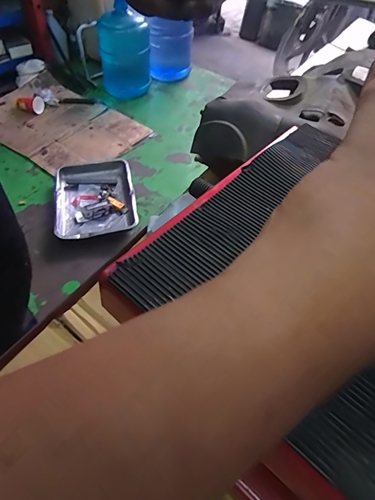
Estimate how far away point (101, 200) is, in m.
1.31
